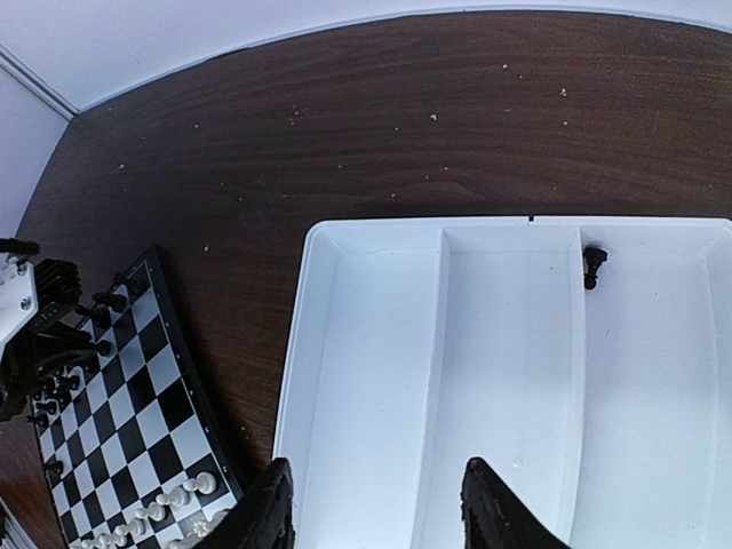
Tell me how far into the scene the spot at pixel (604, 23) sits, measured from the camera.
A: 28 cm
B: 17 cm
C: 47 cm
A
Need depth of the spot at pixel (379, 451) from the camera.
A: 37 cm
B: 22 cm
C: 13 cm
B
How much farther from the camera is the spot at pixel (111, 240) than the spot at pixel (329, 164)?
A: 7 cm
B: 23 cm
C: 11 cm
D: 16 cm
A
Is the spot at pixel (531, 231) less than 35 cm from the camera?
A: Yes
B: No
A
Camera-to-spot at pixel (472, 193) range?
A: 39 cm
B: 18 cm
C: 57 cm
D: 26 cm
D
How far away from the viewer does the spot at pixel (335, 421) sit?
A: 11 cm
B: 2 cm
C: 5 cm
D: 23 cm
D
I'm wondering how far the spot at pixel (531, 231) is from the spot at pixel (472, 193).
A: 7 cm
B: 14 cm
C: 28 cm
A
